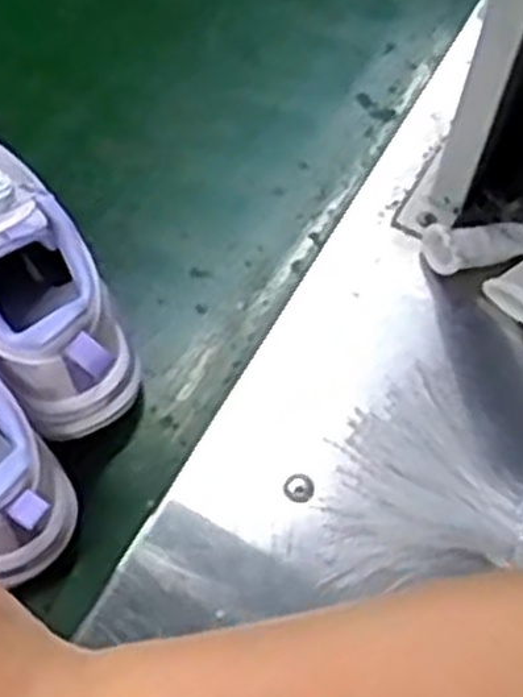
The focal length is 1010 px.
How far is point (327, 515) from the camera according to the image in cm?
49.7

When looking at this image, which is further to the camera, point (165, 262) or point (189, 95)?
point (189, 95)

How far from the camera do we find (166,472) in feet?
1.752

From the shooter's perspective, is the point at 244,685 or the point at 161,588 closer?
the point at 244,685

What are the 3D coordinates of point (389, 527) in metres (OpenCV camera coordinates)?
(0.061, 0.086, 0.491)

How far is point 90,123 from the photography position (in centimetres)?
64.0

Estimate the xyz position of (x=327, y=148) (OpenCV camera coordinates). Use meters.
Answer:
(0.042, -0.128, 0.642)

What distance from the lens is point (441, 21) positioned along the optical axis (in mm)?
703

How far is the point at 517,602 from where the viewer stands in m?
0.360

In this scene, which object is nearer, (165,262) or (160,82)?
(165,262)

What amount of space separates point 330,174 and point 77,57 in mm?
190

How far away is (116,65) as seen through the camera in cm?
66.5

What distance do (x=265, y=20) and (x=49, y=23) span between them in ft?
0.497

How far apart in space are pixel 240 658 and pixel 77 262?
0.224 m

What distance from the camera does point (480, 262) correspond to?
558 mm

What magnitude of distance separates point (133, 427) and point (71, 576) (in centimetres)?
8.6

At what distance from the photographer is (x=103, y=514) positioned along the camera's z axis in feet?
1.719

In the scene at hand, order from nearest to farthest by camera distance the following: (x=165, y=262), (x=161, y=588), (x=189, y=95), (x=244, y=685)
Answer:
(x=244, y=685)
(x=161, y=588)
(x=165, y=262)
(x=189, y=95)

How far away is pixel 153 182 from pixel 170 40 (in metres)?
0.127

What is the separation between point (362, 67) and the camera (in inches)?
26.97

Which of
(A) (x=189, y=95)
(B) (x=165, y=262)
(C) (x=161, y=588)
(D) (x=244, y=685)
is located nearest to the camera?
(D) (x=244, y=685)

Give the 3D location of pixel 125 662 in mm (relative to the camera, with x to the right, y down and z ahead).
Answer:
(-50, 116, 376)

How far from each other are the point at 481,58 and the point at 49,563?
32.5 cm
